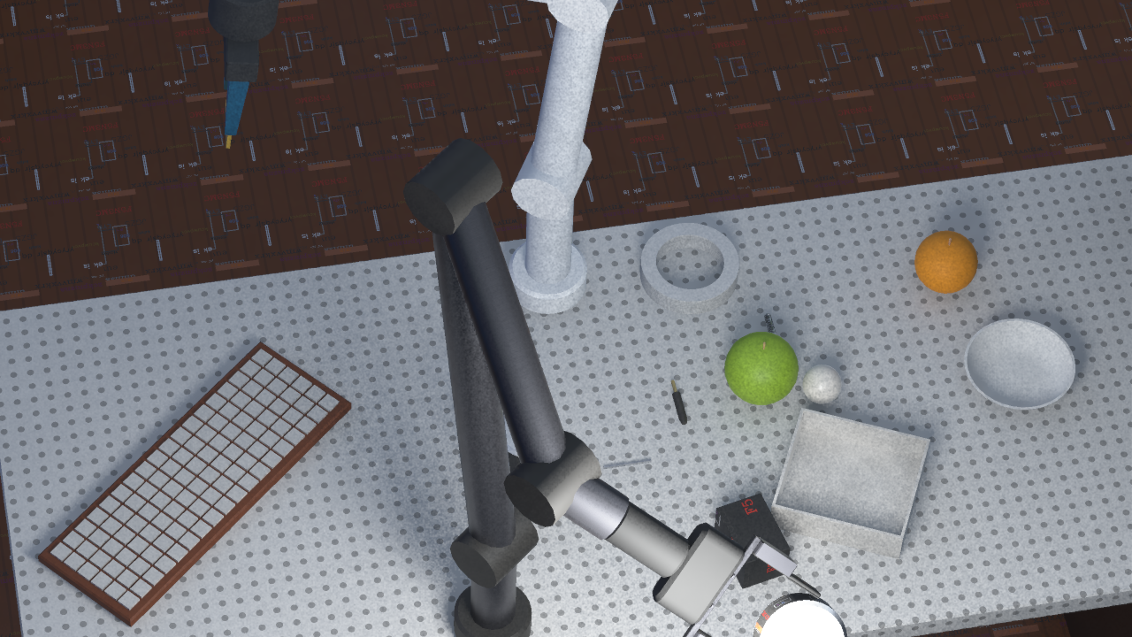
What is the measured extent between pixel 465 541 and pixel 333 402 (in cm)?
36.7

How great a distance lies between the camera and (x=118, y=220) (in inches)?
219.35

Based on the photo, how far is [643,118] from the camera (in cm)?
570.7

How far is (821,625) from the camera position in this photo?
143.60 inches

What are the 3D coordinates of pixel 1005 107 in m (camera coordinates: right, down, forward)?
(0.645, -0.309, 5.739)

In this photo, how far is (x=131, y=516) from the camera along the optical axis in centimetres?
414.1

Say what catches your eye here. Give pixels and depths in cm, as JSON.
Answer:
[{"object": "keyboard", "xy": [195, 484], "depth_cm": 416.5}, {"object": "tray", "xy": [850, 483], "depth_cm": 420.5}]

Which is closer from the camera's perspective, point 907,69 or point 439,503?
point 439,503

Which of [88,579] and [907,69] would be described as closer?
[88,579]

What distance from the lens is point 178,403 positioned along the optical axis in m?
4.246

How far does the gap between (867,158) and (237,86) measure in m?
1.678

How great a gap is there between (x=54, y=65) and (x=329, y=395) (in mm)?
1643

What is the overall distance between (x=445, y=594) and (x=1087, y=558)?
2.244ft

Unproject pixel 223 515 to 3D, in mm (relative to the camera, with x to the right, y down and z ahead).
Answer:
(-363, 209, 4146)

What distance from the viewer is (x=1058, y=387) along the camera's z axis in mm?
4276

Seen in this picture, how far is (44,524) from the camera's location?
4150 mm

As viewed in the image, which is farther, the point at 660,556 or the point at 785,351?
the point at 785,351

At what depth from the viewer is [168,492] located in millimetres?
4158
